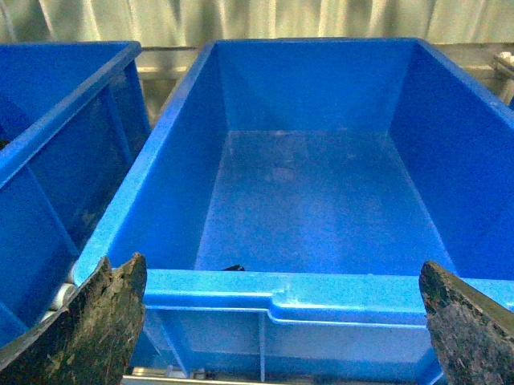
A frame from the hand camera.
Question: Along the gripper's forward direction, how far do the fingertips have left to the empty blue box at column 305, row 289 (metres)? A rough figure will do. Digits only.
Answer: 0.04

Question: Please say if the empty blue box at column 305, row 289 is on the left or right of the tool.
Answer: right

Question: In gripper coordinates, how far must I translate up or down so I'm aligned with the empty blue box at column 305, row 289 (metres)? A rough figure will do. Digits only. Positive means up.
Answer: -0.05

